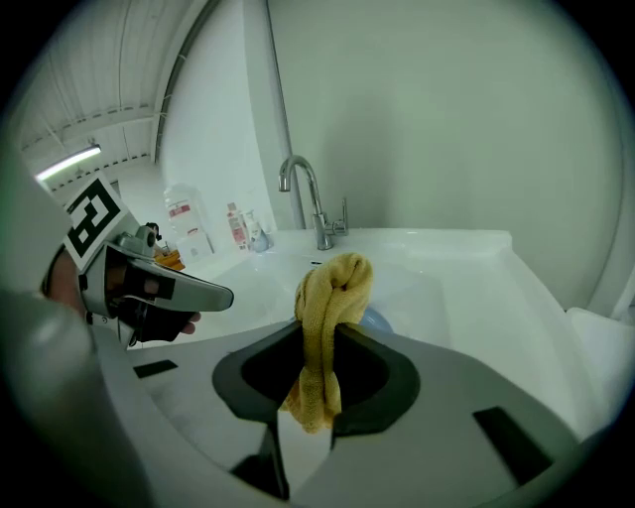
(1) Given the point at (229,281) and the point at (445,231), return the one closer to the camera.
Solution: Between the point at (229,281) and the point at (445,231), the one more in the foreground is the point at (445,231).
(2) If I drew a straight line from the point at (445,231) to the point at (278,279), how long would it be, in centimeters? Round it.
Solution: From the point at (445,231) to the point at (278,279) it is 53cm.
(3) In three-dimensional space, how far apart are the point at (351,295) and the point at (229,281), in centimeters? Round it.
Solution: The 3D distance between the point at (351,295) and the point at (229,281) comes to 51cm.
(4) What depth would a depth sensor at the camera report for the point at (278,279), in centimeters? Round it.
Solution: Looking through the camera, the point at (278,279) is about 53cm away.
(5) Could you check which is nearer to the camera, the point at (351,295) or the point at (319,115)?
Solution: Of the point at (351,295) and the point at (319,115), the camera is closer to the point at (351,295).
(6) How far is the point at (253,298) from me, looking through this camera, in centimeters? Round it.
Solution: The depth at the point at (253,298) is 49cm.
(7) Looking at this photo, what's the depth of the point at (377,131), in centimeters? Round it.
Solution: The point at (377,131) has a depth from the camera of 39cm.
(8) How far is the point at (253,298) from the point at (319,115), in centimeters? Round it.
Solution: Straight-line distance, the point at (253,298) to the point at (319,115): 73cm.
